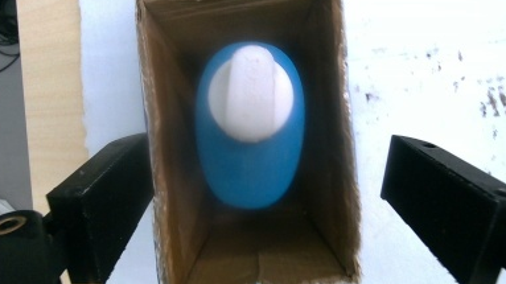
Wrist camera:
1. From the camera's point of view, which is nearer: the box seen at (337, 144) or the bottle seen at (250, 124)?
bottle
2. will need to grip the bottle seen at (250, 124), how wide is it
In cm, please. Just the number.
4.8
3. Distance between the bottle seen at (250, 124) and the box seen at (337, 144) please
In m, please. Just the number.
0.059
